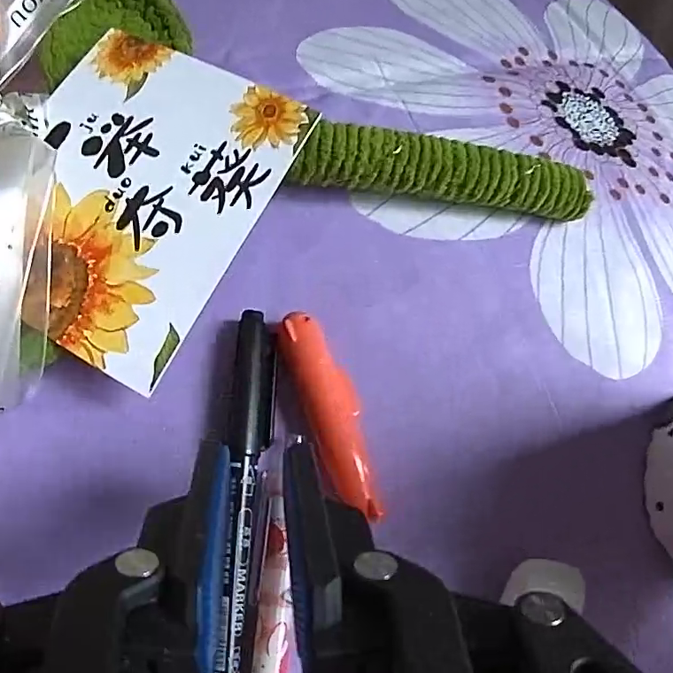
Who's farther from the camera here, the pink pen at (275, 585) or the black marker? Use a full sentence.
Of the pink pen at (275, 585) and the black marker, the one farther from the camera is the black marker.
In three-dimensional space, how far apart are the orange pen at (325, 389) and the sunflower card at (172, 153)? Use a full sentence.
The vector from the orange pen at (325, 389) to the sunflower card at (172, 153) has a length of 8.9 cm.
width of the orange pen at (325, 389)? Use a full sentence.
From the image, the width of the orange pen at (325, 389) is estimated at 1.6 cm.
